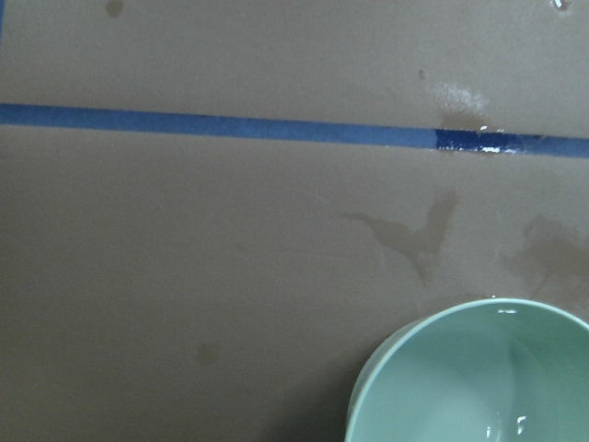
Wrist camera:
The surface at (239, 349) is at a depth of 18.9 cm.
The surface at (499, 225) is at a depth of 20.4 cm.
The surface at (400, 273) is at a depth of 19.8 cm.
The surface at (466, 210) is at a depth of 20.3 cm.
